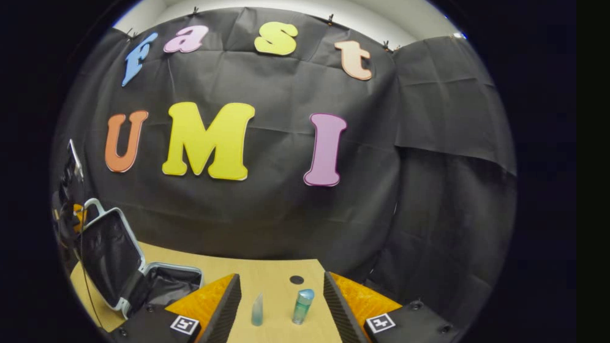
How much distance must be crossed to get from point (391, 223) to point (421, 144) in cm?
48.6

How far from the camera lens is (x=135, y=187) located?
0.613m

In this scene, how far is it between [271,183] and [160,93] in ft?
2.145

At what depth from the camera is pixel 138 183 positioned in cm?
61.8

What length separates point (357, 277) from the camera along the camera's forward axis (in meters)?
0.956

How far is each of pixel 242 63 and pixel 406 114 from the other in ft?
2.710

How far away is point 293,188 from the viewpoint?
778mm

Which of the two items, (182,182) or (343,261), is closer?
(182,182)

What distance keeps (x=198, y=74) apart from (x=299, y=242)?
93.4cm

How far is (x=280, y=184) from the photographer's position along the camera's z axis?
2.476 feet

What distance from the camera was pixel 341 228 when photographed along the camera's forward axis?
34.64 inches

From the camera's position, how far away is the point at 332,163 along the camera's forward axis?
814mm

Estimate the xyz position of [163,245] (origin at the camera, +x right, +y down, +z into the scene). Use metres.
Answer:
(-0.605, 0.337, 0.651)

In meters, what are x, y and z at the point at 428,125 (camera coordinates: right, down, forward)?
(0.604, -0.282, 0.835)

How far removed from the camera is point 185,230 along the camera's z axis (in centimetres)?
67.6
